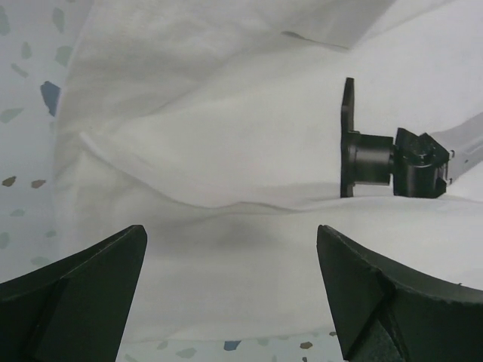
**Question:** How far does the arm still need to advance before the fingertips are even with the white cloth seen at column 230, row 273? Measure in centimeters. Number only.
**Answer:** 1.4

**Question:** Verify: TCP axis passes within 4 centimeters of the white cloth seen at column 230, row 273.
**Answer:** no

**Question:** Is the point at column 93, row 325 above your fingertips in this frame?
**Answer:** no

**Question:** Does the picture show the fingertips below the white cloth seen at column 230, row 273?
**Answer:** no

